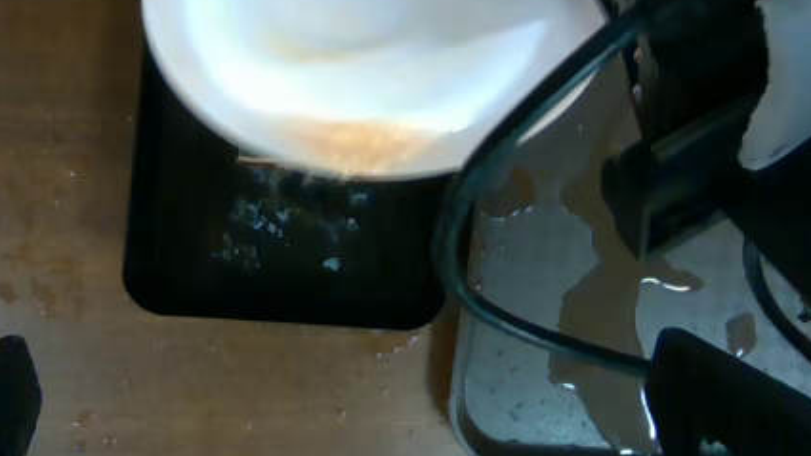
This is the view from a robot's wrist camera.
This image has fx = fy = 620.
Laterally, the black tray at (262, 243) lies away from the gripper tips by 0.05 meters left.
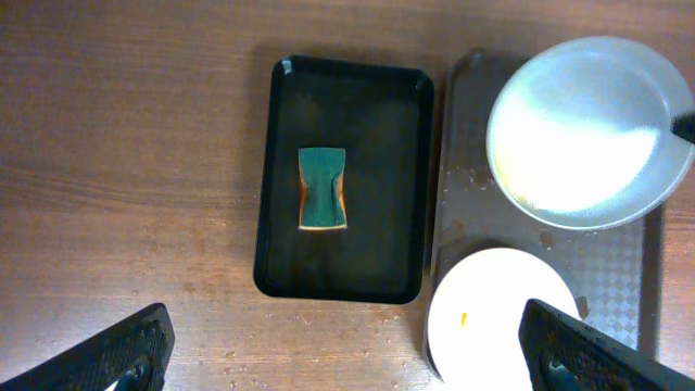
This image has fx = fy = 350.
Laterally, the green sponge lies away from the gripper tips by 0.03 meters left.
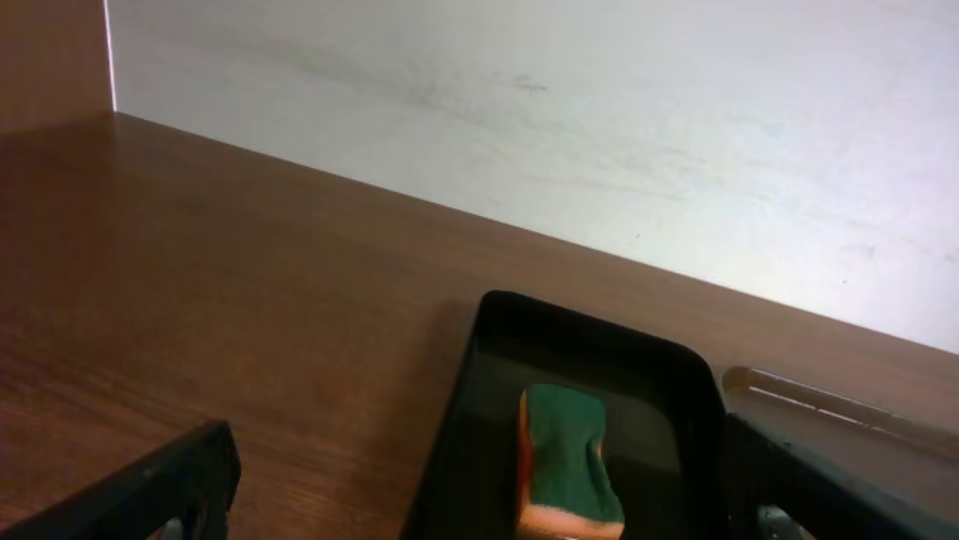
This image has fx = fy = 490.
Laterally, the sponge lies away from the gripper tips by 0.05 meters right.
